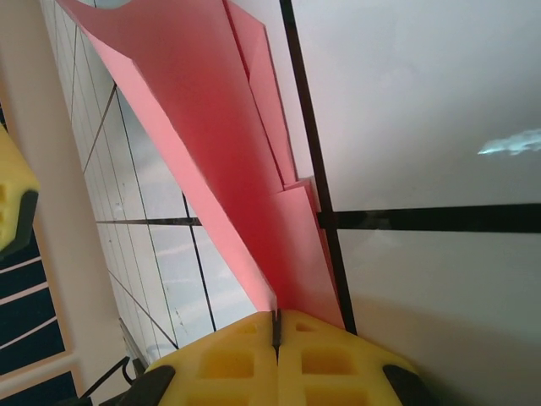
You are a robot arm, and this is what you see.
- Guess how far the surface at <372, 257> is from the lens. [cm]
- 6.8 cm
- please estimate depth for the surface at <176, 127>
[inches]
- 3.4 in
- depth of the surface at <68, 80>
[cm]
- 51.3 cm
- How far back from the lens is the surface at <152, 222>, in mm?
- 231 mm
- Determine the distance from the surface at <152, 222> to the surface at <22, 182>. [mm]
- 127 mm
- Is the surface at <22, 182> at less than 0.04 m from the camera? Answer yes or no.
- No
